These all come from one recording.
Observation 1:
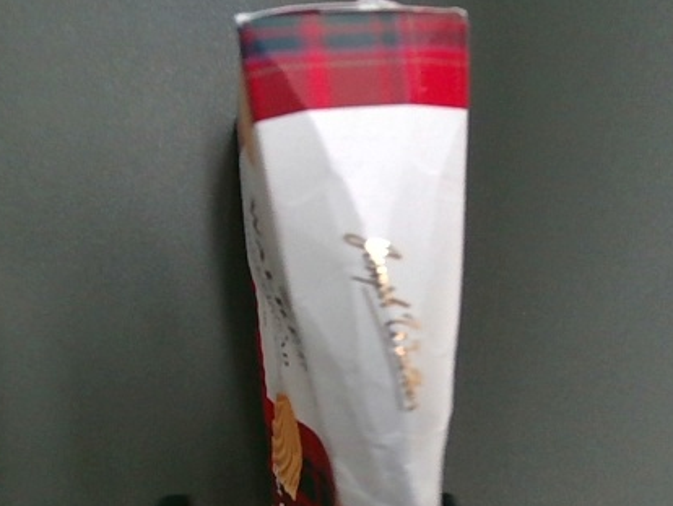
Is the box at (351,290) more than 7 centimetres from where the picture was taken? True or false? true
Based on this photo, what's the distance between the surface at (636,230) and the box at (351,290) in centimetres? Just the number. 16.9
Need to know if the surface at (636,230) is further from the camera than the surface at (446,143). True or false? true
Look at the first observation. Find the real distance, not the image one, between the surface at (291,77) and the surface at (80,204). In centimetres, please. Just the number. 12.0
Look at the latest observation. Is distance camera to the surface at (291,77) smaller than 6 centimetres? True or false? false
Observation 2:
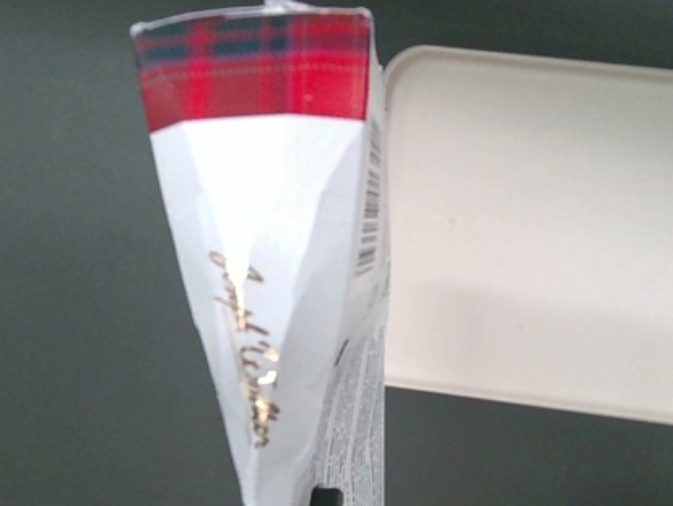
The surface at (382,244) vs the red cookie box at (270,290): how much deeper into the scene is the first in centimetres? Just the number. 4.5
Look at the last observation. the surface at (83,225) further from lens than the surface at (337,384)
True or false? true
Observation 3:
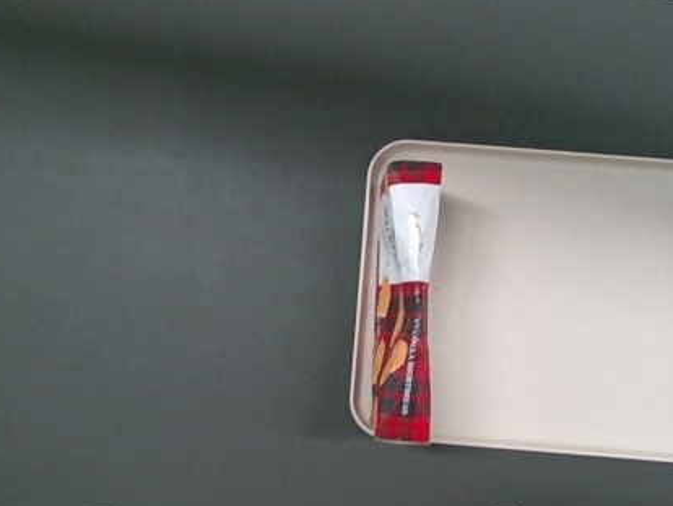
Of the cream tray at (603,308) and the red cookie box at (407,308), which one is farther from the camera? cream tray
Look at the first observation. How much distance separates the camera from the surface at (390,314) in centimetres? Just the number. 10.4
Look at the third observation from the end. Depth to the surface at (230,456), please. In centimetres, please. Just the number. 21.2
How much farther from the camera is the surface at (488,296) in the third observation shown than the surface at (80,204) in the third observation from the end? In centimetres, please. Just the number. 35.6
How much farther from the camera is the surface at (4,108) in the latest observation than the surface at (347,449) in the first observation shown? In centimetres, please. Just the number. 49.4
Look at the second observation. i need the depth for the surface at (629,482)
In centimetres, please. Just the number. 49.1
